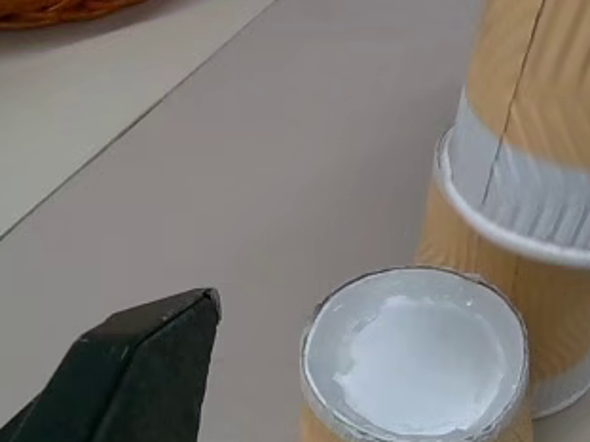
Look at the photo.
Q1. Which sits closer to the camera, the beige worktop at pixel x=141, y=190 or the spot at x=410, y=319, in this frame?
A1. The closer one is the spot at x=410, y=319.

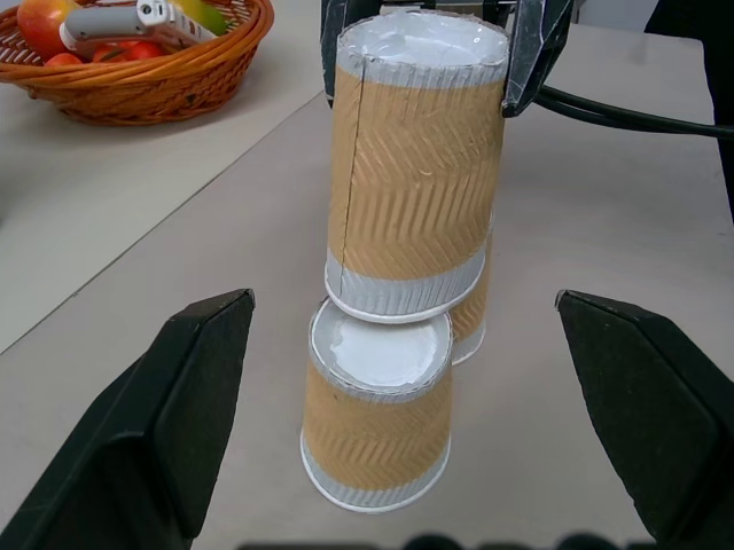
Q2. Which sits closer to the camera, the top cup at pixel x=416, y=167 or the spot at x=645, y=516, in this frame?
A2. The closer one is the spot at x=645, y=516.

